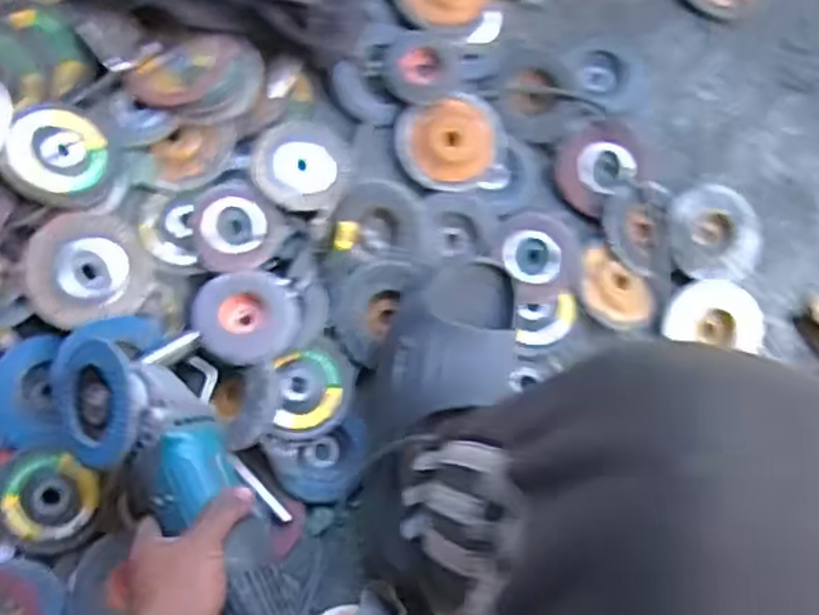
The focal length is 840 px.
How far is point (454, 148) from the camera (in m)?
0.792
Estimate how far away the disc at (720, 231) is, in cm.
82.9
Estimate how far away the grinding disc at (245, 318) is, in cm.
73.4
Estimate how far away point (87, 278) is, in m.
0.689
